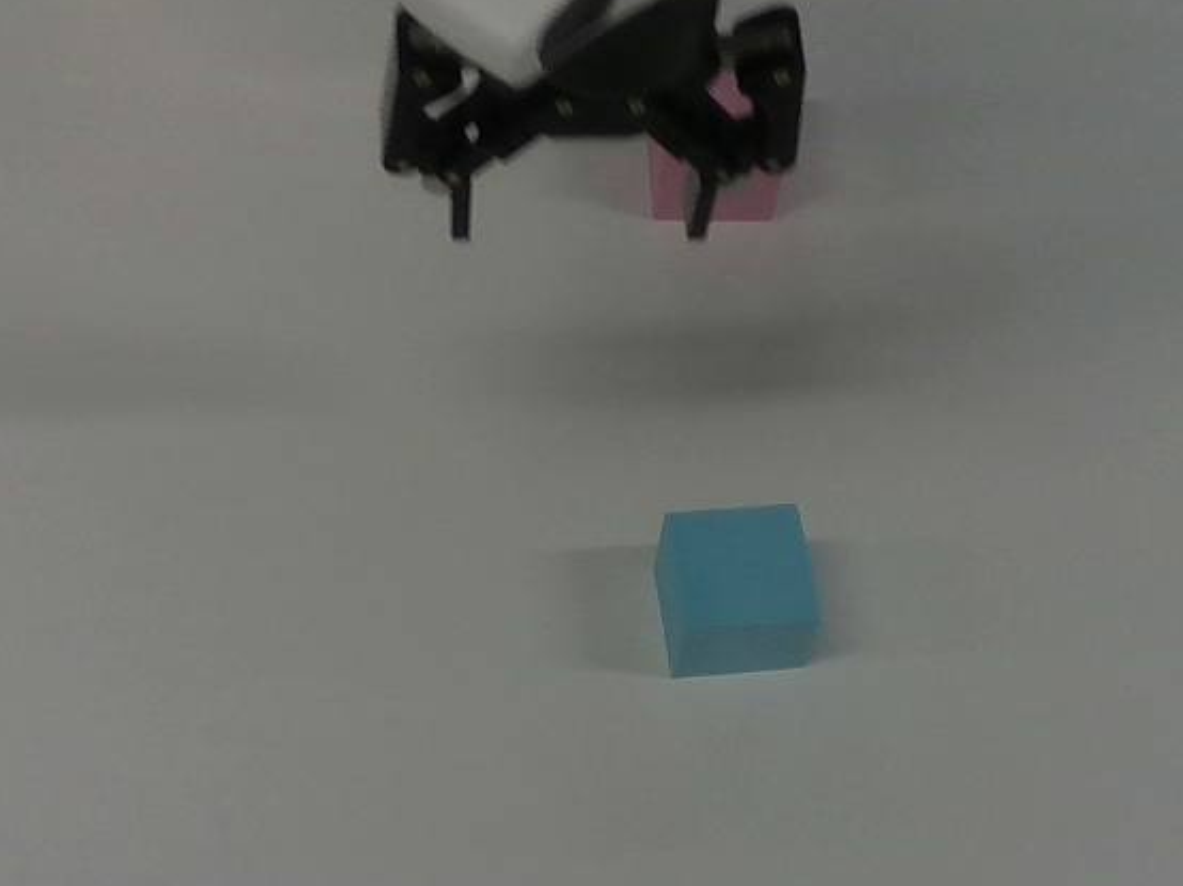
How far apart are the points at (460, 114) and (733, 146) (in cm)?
10.1
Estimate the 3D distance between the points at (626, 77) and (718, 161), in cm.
8.9
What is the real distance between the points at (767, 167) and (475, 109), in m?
0.109
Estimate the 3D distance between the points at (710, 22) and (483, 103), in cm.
9.9
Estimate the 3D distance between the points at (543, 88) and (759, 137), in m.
0.084
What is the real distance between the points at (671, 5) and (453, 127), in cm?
12.9
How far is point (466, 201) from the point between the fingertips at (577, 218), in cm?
5.2
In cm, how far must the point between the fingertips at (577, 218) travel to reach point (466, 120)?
6.7
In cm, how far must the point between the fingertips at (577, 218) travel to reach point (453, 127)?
7.0
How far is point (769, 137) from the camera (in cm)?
68.5
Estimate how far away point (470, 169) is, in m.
0.695
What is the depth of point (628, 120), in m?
0.661
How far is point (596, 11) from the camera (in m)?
0.557
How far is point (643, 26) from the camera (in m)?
0.596
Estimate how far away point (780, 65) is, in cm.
65.0
